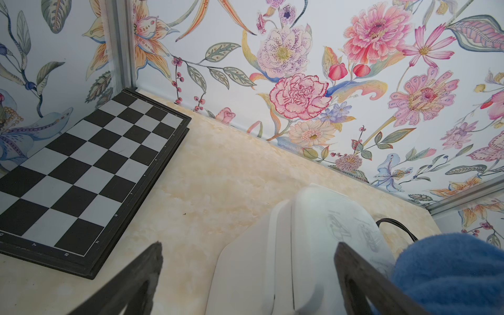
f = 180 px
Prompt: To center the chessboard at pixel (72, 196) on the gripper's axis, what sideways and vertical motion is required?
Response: 9.8 inches left; 2.9 inches down

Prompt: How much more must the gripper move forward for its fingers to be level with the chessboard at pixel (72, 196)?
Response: 5.3 inches

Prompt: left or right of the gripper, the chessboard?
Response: left

